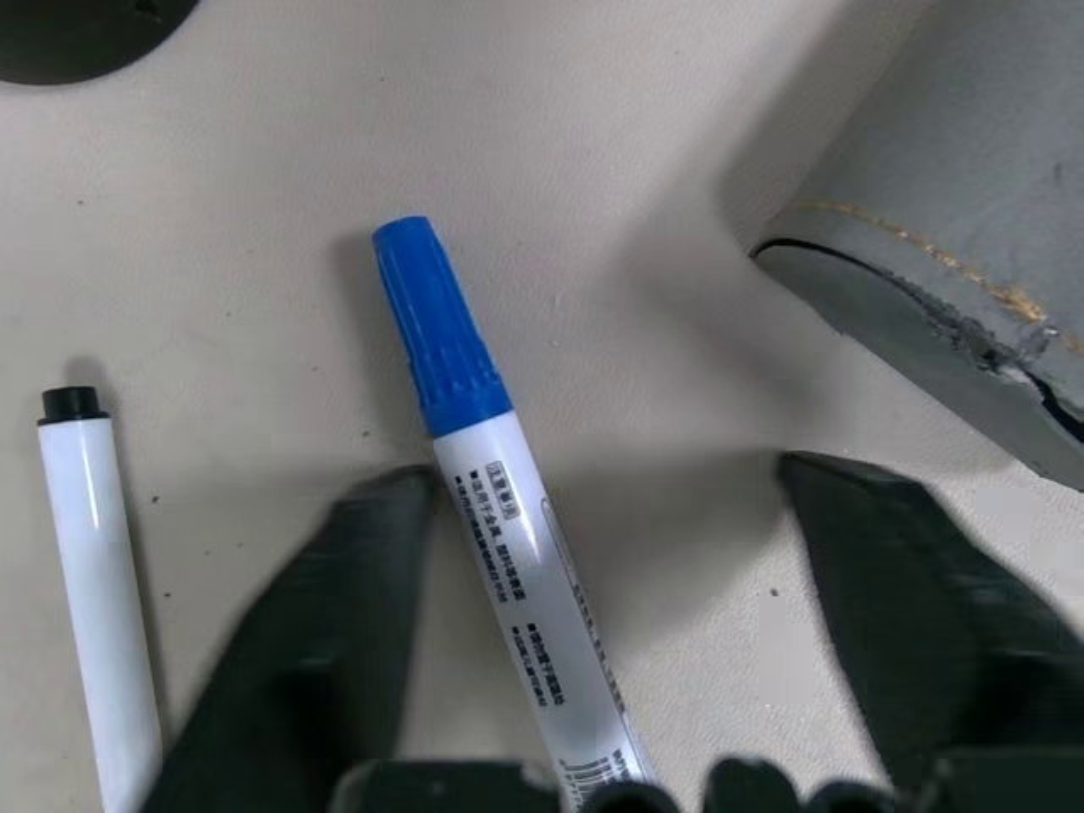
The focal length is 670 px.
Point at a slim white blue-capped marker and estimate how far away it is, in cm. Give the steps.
Location: (493, 551)
Edge pixels: (465, 523), (545, 492)
Size in the image = √((545 - 465)² + (523 - 492)²) = 86 px
Real size ≈ 1.3 cm
Distance from the camera = focal length × real size / size in the image = 670 × 1.3 / 86 = 10.1 cm
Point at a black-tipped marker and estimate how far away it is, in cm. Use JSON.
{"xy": [99, 576], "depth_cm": 10.5}
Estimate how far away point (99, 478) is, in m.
0.106
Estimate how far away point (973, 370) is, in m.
0.087
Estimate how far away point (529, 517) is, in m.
0.100
